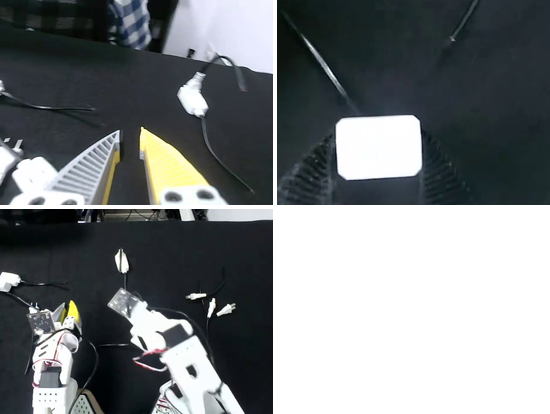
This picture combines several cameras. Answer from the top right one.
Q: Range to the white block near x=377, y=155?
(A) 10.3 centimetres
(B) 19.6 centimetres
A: (A) 10.3 centimetres
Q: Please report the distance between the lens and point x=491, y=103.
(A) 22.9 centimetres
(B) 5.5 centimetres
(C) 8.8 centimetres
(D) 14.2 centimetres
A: (A) 22.9 centimetres
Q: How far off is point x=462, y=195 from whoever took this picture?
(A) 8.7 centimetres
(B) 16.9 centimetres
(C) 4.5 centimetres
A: (A) 8.7 centimetres
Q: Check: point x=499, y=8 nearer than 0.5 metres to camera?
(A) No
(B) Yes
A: (B) Yes
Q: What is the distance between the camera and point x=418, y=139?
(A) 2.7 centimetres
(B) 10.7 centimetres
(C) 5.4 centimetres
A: (B) 10.7 centimetres
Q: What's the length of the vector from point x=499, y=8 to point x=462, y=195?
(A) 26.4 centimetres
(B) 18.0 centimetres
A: (B) 18.0 centimetres
